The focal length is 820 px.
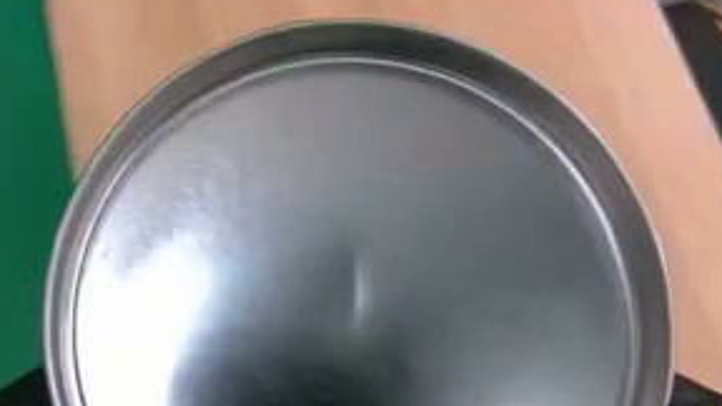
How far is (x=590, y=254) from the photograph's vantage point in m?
0.084

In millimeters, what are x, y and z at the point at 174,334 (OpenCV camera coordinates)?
(-18, 13, 76)

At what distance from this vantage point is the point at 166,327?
7.6cm

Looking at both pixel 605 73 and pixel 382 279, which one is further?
pixel 605 73

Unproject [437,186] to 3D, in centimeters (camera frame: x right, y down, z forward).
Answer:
(0.7, -0.2, 8.4)

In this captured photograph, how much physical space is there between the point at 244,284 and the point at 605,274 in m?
0.036

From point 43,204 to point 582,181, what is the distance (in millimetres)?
338

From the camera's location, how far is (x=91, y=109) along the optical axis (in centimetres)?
24.0

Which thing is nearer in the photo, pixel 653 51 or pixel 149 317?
pixel 149 317

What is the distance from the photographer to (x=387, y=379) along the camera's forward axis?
0.077 metres

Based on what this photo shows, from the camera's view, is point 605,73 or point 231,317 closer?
point 231,317

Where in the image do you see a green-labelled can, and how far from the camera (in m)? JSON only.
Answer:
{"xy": [354, 319], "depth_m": 0.078}

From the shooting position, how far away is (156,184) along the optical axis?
3.17 inches

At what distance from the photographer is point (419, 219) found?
0.082 meters

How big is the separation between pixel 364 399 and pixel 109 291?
2.7cm

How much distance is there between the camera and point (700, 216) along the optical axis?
0.832 feet

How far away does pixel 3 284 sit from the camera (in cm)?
35.7

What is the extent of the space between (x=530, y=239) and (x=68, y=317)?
0.046 m
